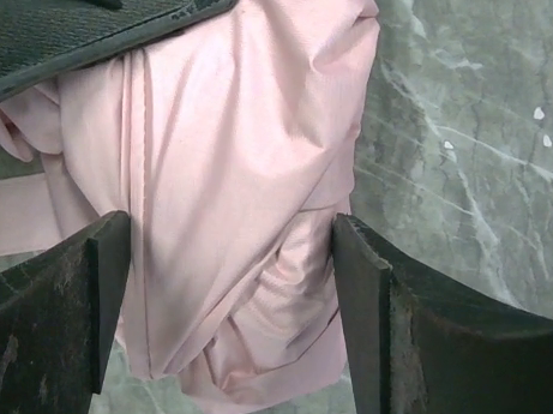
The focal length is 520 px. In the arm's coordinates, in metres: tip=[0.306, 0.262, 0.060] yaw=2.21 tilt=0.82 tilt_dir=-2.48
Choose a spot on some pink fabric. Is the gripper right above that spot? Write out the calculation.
Pink fabric: at (194, 133)
Going straight down, the gripper lands at: (231, 226)
Gap right in the image ≈ -0.010 m
Gap up in the image ≈ 0.026 m
Image right, in the arm's axes = (cos(yaw), sin(yaw)) = (cos(2.21), sin(2.21)) = (-0.597, 0.803)
Image up, in the arm's axes = (-sin(yaw), cos(yaw)) = (-0.803, -0.597)
Move = gap right × image right + gap up × image up = -0.010 × (-0.597, 0.803) + 0.026 × (-0.803, -0.597) = (-0.015, -0.024) m
Target = tip + move = (0.306, 0.262) + (-0.015, -0.024) = (0.291, 0.238) m
Distance to move = √((-0.015)² + (-0.024)²) = 0.028 m
Lined up (within 0.02 m)? 0.028 ≥ 0.02, so no
